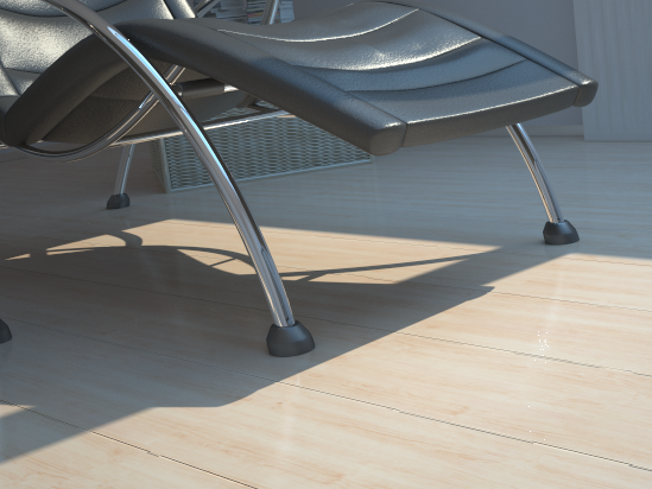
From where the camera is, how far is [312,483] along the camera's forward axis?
121 cm

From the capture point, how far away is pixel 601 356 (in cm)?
147

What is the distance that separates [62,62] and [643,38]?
6.77 feet

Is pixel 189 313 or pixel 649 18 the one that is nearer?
pixel 189 313

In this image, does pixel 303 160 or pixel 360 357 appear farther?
pixel 303 160

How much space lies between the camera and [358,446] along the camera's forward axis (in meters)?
1.29

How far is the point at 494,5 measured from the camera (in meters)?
3.95

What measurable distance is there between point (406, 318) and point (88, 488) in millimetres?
674

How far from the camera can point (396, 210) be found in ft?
9.16

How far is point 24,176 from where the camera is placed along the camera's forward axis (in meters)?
4.70

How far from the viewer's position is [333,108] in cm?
161

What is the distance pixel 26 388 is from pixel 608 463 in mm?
952

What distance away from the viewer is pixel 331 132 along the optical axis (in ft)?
5.33

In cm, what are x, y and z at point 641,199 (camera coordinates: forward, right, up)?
(252, 77, 11)

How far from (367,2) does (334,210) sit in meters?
0.80

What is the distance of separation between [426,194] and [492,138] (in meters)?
1.16

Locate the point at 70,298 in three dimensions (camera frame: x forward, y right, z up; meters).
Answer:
(2.27, -0.53, -0.11)

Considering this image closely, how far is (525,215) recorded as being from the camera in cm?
252

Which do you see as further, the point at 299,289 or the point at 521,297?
the point at 299,289

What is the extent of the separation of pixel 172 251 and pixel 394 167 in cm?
116

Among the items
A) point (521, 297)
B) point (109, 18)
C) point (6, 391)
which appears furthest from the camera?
point (109, 18)

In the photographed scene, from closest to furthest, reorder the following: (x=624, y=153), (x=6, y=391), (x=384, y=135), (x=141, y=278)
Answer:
1. (x=384, y=135)
2. (x=6, y=391)
3. (x=141, y=278)
4. (x=624, y=153)

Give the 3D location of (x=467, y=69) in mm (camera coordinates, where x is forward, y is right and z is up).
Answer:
(1923, 261, 324)
